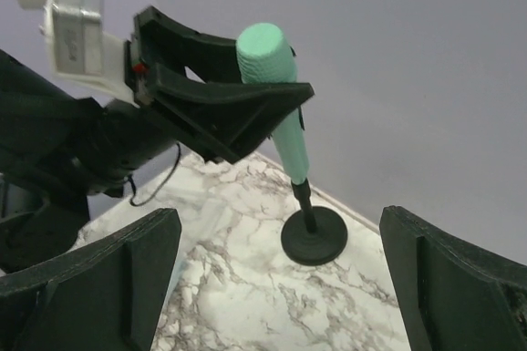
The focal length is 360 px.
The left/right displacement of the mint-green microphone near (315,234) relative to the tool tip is 4 cm right.
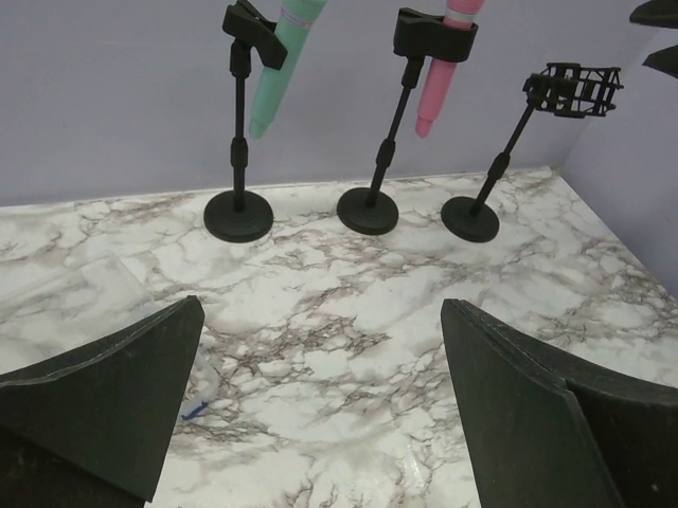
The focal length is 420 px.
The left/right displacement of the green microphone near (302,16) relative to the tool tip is 3 cm left.
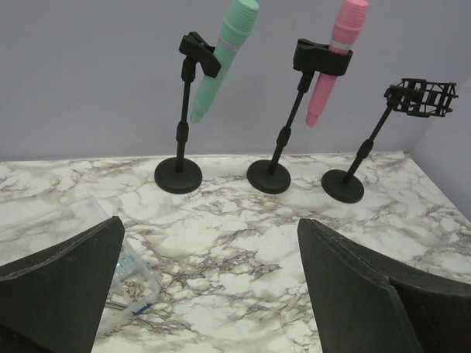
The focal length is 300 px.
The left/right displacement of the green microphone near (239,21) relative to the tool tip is 3 cm right.
